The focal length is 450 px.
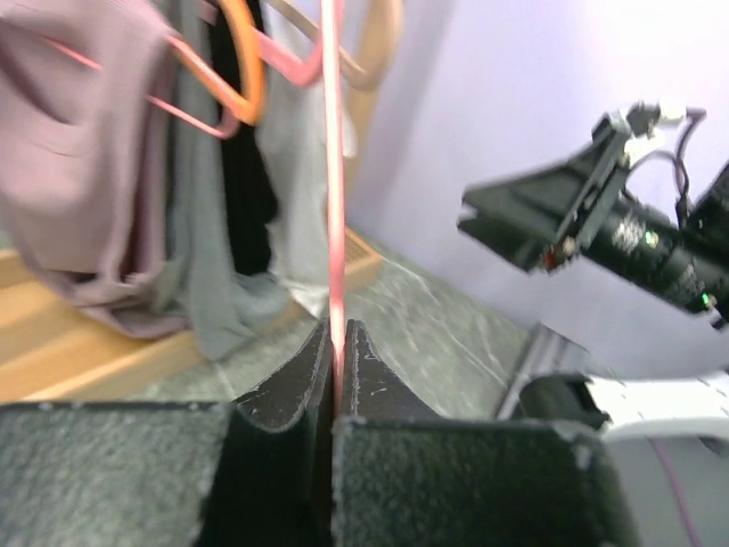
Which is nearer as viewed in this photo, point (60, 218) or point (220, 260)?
point (60, 218)

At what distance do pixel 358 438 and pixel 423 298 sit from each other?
0.747 m

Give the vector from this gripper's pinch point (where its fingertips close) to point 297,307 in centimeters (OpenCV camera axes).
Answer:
(-8.7, 2.6, 48.5)

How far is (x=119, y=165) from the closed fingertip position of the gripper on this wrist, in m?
0.265

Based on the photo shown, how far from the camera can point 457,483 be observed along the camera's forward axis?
0.031 m

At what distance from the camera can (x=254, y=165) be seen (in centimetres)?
47.7

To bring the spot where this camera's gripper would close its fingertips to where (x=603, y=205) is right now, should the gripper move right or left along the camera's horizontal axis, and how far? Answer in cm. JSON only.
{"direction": "right", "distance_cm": 18.5}

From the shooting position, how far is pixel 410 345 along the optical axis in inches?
26.69

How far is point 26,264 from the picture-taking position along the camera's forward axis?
1.498 ft

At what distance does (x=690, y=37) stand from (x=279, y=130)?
49.5 centimetres

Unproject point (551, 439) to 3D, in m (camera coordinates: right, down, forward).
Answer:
(0.014, 0.012, 0.032)

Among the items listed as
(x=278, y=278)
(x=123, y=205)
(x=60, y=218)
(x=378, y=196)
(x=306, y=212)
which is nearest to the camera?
(x=123, y=205)

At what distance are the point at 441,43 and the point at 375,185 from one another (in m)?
0.270

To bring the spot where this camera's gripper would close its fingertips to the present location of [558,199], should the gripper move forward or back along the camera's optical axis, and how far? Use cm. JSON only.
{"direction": "forward", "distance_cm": 17.8}

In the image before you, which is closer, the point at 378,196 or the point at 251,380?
the point at 251,380

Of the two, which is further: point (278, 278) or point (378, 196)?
point (378, 196)

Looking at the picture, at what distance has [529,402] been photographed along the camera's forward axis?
19.75 inches

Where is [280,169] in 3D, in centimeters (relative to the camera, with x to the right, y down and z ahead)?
(-9.4, -12.2, 50.8)

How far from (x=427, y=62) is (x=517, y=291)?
413mm

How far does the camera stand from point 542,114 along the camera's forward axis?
25.37 inches

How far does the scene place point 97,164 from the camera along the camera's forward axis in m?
0.333

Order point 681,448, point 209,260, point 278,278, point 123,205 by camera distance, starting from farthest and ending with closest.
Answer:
point 681,448
point 278,278
point 209,260
point 123,205

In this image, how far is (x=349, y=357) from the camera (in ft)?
0.349

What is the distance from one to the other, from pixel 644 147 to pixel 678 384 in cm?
30.2

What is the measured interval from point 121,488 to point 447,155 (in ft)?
2.519

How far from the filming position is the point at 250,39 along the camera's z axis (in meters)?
0.252

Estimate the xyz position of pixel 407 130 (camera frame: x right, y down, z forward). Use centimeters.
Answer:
(7.6, -25.1, 76.7)
